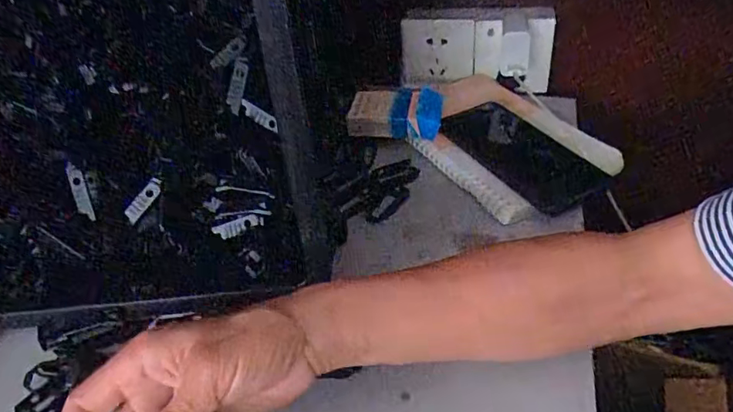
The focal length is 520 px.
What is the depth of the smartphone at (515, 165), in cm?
49.9
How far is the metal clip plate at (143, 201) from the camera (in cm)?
39.9
